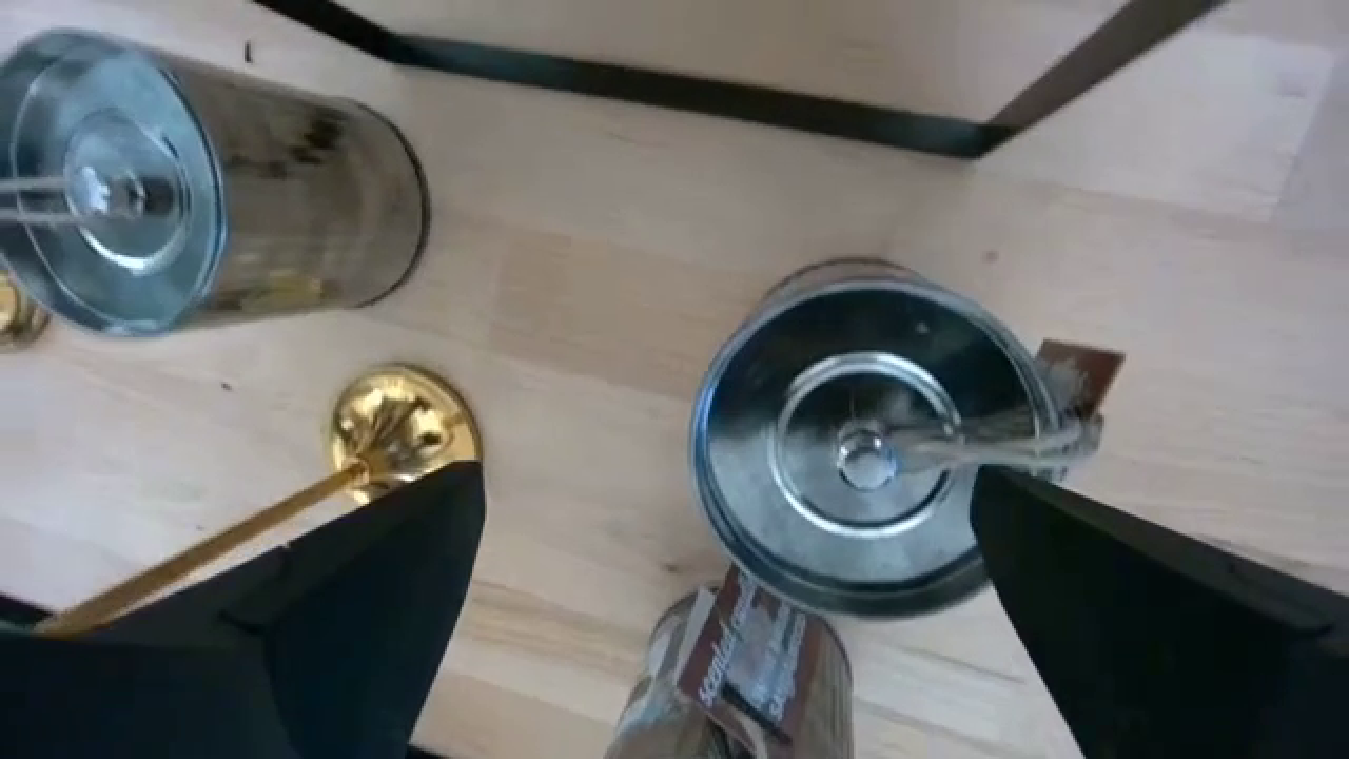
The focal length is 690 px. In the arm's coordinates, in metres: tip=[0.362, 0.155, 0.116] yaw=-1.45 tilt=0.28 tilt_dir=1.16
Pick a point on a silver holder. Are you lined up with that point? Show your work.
Silver holder: at (875, 452)
Where the gripper would land: (765, 420)
Error right in the picture ≈ 0.023 m
Error up in the picture ≈ -0.006 m
Picture right, in the arm's axes = (cos(yaw), sin(yaw)) = (cos(-1.45), sin(-1.45)) = (0.121, -0.993)
Picture up, in the arm's axes = (-sin(yaw), cos(yaw)) = (0.993, 0.121)
Move = error right · picture right + error up · picture up = 0.023 · (0.121, -0.993) + (-0.006) · (0.993, 0.121) = (-0.003, -0.024) m
Goal = tip + move = (0.362, 0.155) + (-0.003, -0.024) = (0.359, 0.131) m
Distance to move = √((-0.003)² + (-0.024)²) = 0.024 m
Lined up (within 0.02 m)? 0.024 ≥ 0.02, so no
